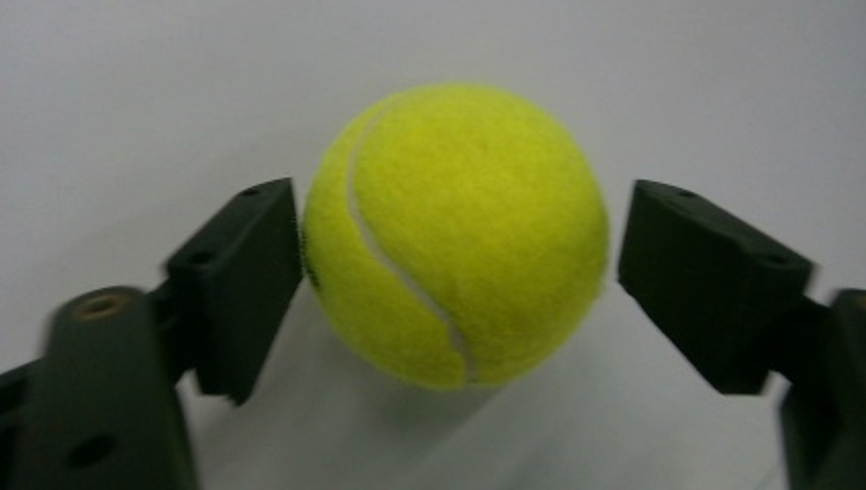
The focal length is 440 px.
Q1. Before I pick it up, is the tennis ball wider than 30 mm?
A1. yes

